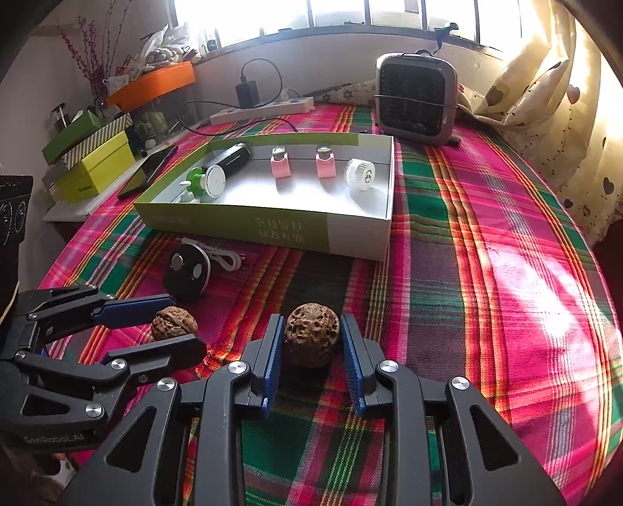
Would you mind estimating how wide the walnut at (312, 327) is?
A) 1.0 in B) 0.5 in
-> A
Is it the walnut at (312, 327) or the white power strip that's farther from the camera?
A) the white power strip B) the walnut
-> A
